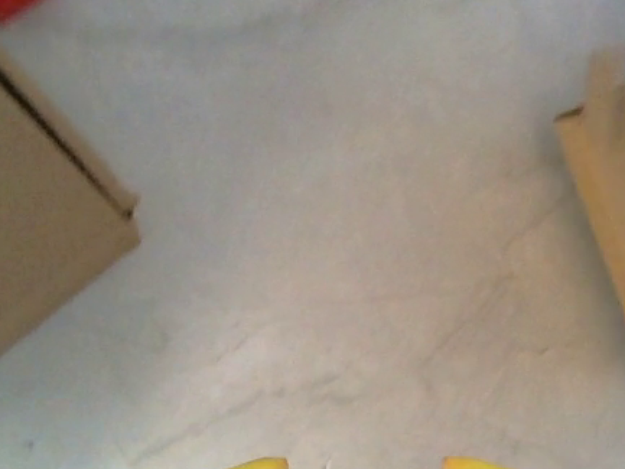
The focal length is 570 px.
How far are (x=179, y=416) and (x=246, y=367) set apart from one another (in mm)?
37

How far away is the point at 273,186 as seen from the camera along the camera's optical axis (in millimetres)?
288

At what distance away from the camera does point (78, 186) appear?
215mm

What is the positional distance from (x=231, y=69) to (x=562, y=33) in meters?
0.229

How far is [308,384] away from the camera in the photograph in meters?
0.286

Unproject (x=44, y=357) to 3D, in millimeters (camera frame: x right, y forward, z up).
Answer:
(-112, 244, -52)

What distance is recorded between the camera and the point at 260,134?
0.288 m

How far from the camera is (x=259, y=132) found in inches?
11.32

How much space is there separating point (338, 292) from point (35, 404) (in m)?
0.146

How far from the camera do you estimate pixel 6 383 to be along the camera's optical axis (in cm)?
23.8

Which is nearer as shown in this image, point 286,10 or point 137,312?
point 137,312

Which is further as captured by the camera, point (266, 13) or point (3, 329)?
point (266, 13)

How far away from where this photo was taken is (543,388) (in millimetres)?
343

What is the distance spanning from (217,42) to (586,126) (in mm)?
204

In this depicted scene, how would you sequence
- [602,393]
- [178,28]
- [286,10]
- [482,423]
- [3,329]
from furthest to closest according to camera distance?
[602,393] > [482,423] > [286,10] > [178,28] > [3,329]

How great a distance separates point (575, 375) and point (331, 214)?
0.659 feet

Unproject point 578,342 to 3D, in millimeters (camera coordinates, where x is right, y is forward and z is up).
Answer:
(176, 358, -72)

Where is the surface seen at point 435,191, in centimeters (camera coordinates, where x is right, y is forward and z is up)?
(7.1, 32.4, 2.5)

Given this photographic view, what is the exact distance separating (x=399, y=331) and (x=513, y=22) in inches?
8.22

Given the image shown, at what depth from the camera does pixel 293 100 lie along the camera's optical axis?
0.971ft

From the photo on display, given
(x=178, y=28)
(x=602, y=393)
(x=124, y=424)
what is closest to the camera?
(x=124, y=424)

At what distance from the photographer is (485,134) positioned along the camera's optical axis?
34.1 centimetres

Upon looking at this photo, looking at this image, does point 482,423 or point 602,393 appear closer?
point 482,423
